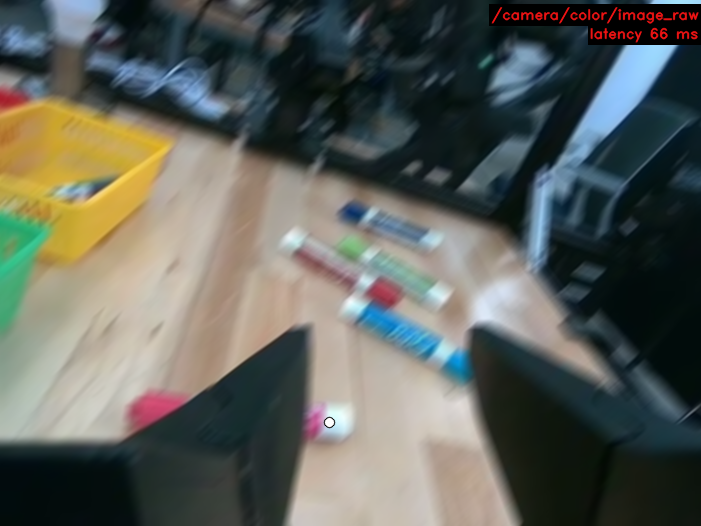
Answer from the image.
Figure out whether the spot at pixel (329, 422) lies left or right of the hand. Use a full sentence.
To center on the spot at pixel (329, 422), the arm must translate left.
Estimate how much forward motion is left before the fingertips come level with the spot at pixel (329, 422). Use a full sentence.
Counting only the direction the gripper points, the spot at pixel (329, 422) is ahead of the jaw tips by 13.4 centimeters.
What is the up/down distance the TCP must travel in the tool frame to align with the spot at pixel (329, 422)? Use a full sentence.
In the tool frame, the up-or-down offset from the tool line to the spot at pixel (329, 422) is 12.6 centimeters down.
